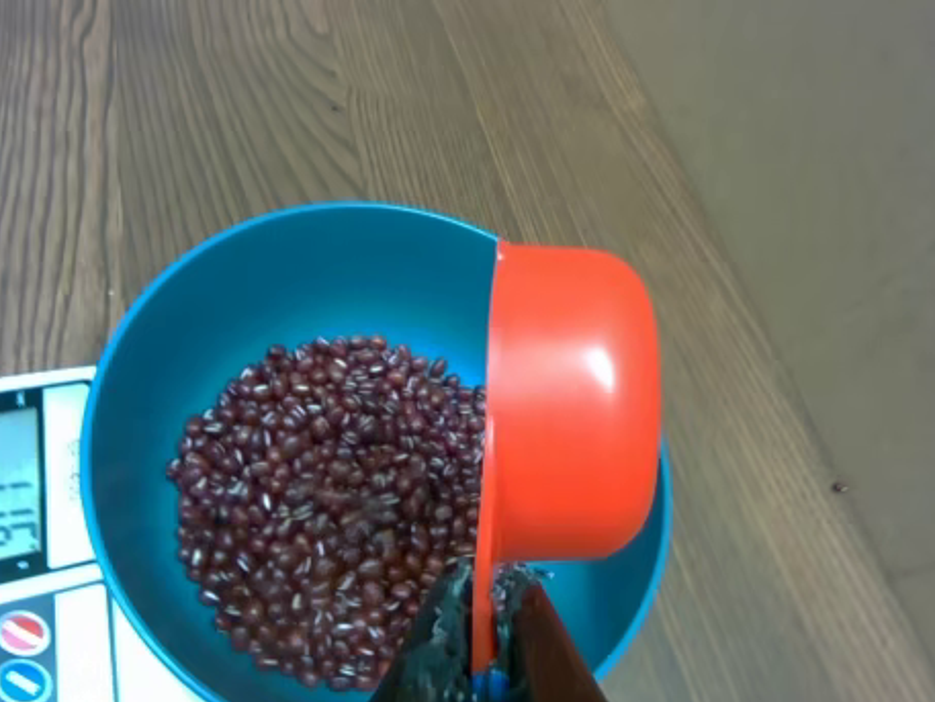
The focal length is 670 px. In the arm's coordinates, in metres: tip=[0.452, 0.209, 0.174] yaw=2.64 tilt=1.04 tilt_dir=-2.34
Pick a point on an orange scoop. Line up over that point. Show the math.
Orange scoop: at (571, 461)
Going straight down, the gripper lands at: (325, 691)
Gap right in the picture ≈ 0.009 m
Gap up in the picture ≈ 0.022 m
Picture right, in the arm's axes = (cos(yaw), sin(yaw)) = (cos(2.64), sin(2.64)) = (-0.877, 0.481)
Picture up, in the arm's axes = (-sin(yaw), cos(yaw)) = (-0.481, -0.877)
Move = gap right × picture right + gap up × picture up = 0.009 × (-0.877, 0.481) + 0.022 × (-0.481, -0.877) = (-0.018, -0.015) m
New position = tip + move = (0.452, 0.209) + (-0.018, -0.015) = (0.434, 0.194) m
Length of the move = √((-0.018)² + (-0.015)²) = 0.023 m
Lined up already (within 0.02 m)? 0.023 ≥ 0.02, so no
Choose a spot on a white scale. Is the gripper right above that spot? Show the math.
White scale: at (7, 655)
Going straight down, the gripper lands at: (325, 691)
Gap right in the picture ≈ -0.089 m
Gap up in the picture ≈ 0.009 m
Picture right, in the arm's axes = (cos(yaw), sin(yaw)) = (cos(2.64), sin(2.64)) = (-0.877, 0.481)
Picture up, in the arm's axes = (-sin(yaw), cos(yaw)) = (-0.481, -0.877)
Move = gap right × picture right + gap up × picture up = -0.089 × (-0.877, 0.481) + 0.009 × (-0.481, -0.877) = (0.074, -0.051) m
New position = tip + move = (0.452, 0.209) + (0.074, -0.051) = (0.526, 0.158) m
Length of the move = √(0.074² + (-0.051)²) = 0.090 m
Lined up (within 0.02 m)? 0.090 ≥ 0.02, so no
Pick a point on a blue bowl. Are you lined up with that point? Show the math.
Blue bowl: at (352, 267)
Going straight down, the gripper lands at: (325, 691)
Gap right in the picture ≈ -0.015 m (measured parallel to the ground, though from here the point appears right of the landing spot)
Gap up in the picture ≈ 0.138 m
Picture right, in the arm's axes = (cos(yaw), sin(yaw)) = (cos(2.64), sin(2.64)) = (-0.877, 0.481)
Picture up, in the arm's axes = (-sin(yaw), cos(yaw)) = (-0.481, -0.877)
Move = gap right × picture right + gap up × picture up = -0.015 × (-0.877, 0.481) + 0.138 × (-0.481, -0.877) = (-0.053, -0.128) m
New position = tip + move = (0.452, 0.209) + (-0.053, -0.128) = (0.399, 0.081) m
Length of the move = √((-0.053)² + (-0.128)²) = 0.139 m
Lined up (within 0.02 m)? 0.139 ≥ 0.02, so no
